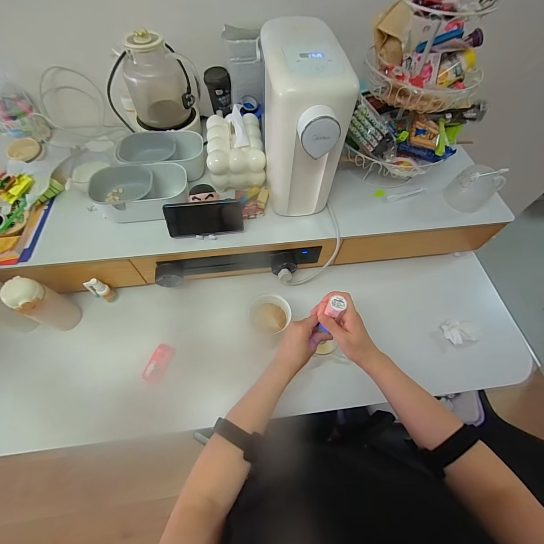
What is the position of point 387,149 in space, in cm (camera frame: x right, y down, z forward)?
(25.3, -26.7, 59.9)

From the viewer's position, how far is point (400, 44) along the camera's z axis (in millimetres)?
580

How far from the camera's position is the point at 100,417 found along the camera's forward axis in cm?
109.9

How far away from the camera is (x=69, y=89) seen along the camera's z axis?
0.723m

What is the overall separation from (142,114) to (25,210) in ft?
1.203

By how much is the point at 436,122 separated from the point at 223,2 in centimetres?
60.2

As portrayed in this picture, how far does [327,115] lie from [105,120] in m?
0.699

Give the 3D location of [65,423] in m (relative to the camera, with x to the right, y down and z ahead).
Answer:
(-0.786, 0.578, 1.025)

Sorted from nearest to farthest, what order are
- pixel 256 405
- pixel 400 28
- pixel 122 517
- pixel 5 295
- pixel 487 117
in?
pixel 256 405
pixel 5 295
pixel 400 28
pixel 122 517
pixel 487 117

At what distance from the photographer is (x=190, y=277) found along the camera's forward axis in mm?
756

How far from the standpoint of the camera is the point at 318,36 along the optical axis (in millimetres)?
482

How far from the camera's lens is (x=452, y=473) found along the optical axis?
13.51 inches

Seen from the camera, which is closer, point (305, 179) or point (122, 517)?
point (305, 179)

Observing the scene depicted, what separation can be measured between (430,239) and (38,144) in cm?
114.3

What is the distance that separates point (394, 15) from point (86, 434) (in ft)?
5.330

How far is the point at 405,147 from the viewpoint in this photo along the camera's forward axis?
0.617m

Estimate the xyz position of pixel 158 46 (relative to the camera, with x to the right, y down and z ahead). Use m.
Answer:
(-0.259, -0.516, 0.627)

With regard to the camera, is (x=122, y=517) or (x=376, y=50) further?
(x=122, y=517)

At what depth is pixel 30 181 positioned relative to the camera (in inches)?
24.91

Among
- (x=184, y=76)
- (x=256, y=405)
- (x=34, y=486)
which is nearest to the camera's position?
(x=256, y=405)

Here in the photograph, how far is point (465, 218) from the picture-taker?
700 millimetres

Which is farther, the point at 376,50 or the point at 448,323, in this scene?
the point at 448,323

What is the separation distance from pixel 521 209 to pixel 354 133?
5.476ft
